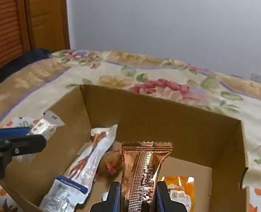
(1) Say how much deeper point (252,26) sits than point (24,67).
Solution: 49.3 cm
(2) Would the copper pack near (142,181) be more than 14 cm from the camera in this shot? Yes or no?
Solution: No
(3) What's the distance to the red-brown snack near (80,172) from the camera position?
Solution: 30.0 cm
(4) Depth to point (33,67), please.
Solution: 72.4 cm
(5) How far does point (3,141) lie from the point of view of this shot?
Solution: 13.5 cm
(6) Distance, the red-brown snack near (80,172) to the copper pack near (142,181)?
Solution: 21.9 cm
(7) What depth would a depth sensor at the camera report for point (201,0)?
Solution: 127.2 cm
